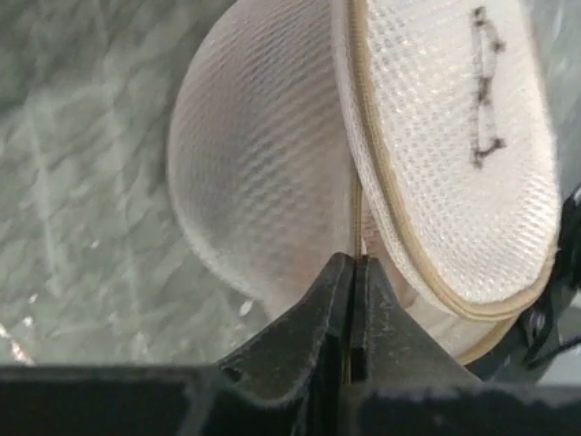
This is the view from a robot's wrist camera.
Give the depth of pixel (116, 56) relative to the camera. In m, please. around 0.239 meters
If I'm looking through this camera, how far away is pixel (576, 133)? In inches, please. around 18.7 inches
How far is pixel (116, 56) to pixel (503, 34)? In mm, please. around 148 millimeters
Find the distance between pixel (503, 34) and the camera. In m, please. around 0.204 meters
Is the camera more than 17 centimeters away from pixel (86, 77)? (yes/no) yes
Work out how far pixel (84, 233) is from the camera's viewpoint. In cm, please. around 24.5 centimeters
